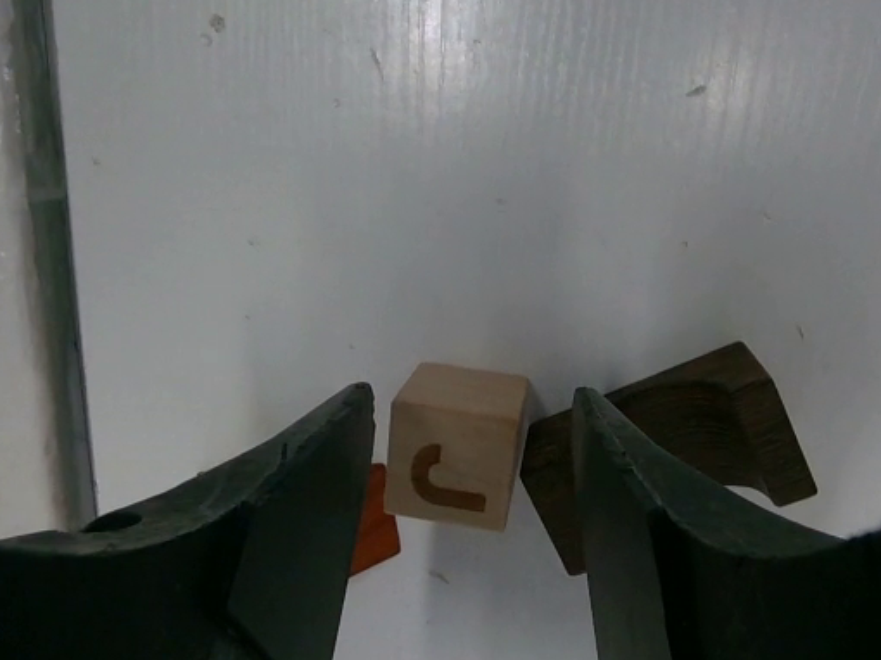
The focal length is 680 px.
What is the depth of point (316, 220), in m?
0.177
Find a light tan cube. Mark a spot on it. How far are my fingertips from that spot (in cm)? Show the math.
Where the fingertips would meet: at (469, 402), depth ≈ 14.9 cm
Light tan cube: at (458, 451), depth ≈ 15.5 cm
Ahead = object depth - fingertip depth = 15.5 - 14.9 = 0.6 cm
Right of the fingertips ≈ -0.3 cm
Down from the fingertips ≈ 1.2 cm
Total distance = √(ahead² + right² + down²) = √(0.6² + (-0.3)² + 1.2²) = 1.4 cm
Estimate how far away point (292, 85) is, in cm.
16.9
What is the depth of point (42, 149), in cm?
18.2
